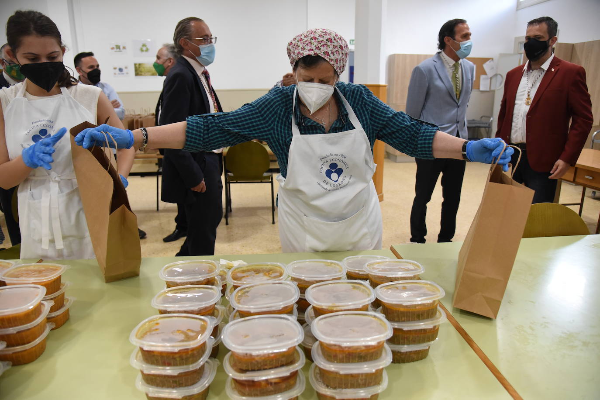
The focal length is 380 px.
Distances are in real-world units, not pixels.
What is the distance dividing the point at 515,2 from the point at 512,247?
8.58 meters

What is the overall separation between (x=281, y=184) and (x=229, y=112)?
1.17 feet

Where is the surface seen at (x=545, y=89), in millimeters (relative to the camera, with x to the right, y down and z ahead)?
(1790, -804, 2797)

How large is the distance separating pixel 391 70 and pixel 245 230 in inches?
200

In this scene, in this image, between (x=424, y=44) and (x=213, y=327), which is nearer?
(x=213, y=327)

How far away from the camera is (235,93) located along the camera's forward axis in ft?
24.9

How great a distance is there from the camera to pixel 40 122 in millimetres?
1535

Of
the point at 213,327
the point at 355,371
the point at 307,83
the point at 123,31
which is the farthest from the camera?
the point at 123,31

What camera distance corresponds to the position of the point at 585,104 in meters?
2.72

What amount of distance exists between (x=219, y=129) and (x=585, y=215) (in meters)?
4.89

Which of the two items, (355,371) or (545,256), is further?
(545,256)

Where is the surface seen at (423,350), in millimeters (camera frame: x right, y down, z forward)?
(304, 370, 942)

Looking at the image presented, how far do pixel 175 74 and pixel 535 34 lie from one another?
2.59m

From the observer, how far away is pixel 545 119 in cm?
282

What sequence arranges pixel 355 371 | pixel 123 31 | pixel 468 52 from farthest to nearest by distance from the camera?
1. pixel 123 31
2. pixel 468 52
3. pixel 355 371

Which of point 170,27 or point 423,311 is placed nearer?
point 423,311

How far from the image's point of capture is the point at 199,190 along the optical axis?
243 cm

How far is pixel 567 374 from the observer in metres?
0.90

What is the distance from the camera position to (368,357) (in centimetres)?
79

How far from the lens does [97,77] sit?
4.25 meters

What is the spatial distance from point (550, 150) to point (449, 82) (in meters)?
0.91

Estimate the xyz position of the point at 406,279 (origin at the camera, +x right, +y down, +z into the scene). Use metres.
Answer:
(0.31, 0.23, 1.14)

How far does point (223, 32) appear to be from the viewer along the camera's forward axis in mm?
7352
